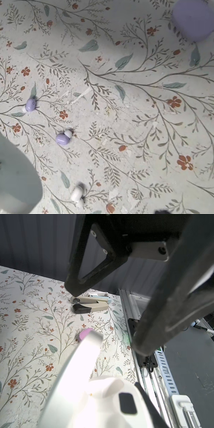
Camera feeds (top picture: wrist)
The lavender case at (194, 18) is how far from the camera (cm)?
34.5 cm

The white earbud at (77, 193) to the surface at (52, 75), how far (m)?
0.179 m

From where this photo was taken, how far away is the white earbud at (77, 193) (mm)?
343 mm

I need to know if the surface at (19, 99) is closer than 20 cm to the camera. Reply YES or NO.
NO

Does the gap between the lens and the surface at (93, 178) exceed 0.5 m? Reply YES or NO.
NO

